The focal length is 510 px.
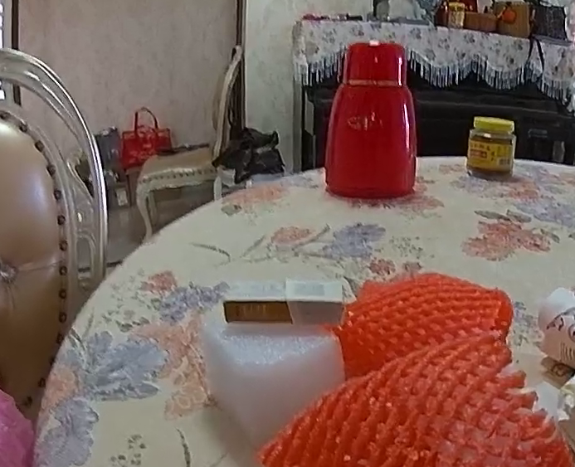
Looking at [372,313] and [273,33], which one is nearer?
[372,313]

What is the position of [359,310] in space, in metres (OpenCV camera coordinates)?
(0.043, 0.046, 0.305)

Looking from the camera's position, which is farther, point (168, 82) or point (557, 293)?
point (168, 82)

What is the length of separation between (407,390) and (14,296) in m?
0.526

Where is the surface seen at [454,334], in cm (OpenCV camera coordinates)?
(9.0, 5.4, 26.2)

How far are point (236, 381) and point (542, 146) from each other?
9.084 feet

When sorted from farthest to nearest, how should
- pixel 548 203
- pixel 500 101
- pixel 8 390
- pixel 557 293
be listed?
pixel 500 101
pixel 548 203
pixel 8 390
pixel 557 293

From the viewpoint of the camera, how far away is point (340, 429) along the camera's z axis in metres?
0.185

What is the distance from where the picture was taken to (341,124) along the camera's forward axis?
29.33 inches

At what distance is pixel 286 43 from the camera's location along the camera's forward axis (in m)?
2.723

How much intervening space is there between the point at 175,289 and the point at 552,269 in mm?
382

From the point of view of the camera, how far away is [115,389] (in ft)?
1.075

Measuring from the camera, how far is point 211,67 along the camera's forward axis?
3902 millimetres

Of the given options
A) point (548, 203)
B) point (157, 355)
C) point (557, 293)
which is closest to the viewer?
point (557, 293)

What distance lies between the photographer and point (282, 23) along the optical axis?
2.694 meters

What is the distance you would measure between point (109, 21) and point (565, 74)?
3275mm

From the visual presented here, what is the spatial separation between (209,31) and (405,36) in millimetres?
1909

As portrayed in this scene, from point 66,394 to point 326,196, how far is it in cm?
52.1

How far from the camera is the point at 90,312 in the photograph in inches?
17.54

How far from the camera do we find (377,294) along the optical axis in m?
0.317

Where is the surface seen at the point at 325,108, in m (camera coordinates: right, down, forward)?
(0.156, -0.588, 2.352)

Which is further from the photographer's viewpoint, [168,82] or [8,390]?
[168,82]

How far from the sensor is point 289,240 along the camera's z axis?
58.7cm
